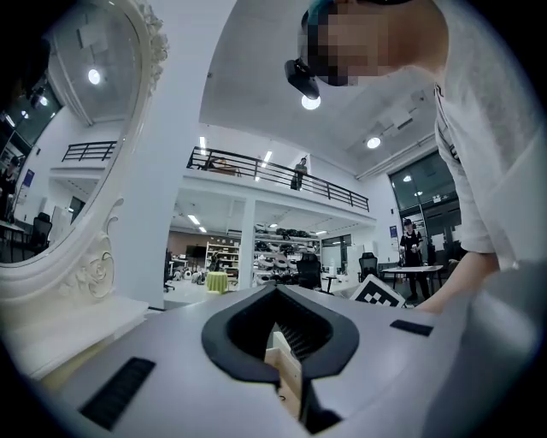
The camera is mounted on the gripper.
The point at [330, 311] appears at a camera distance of 6.0cm.
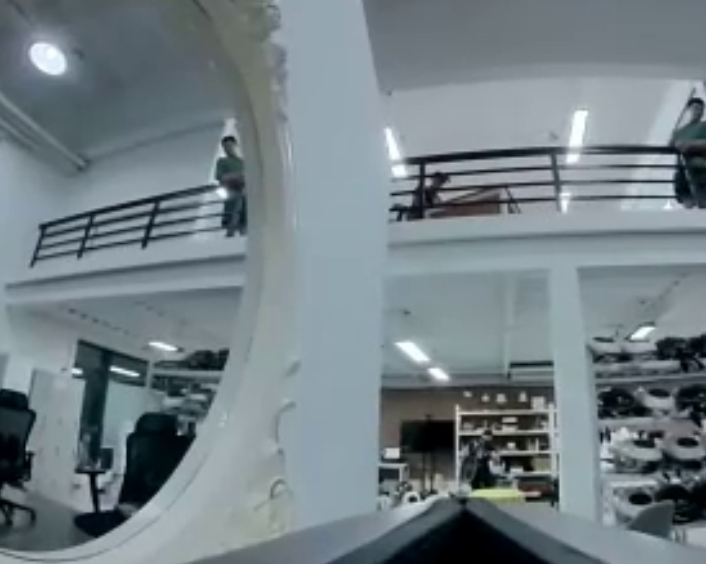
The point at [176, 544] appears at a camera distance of 33.2cm.
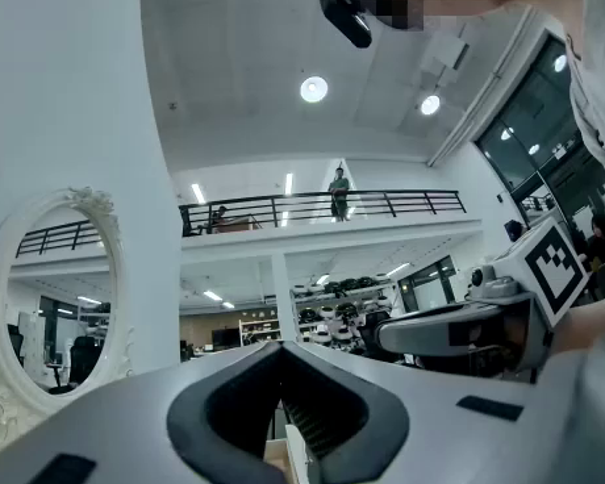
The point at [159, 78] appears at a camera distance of 254.3cm.
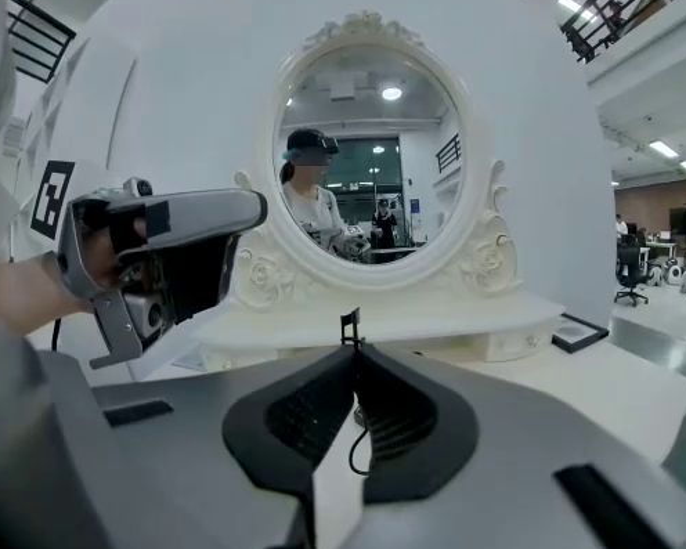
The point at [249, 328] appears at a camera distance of 40.2cm.
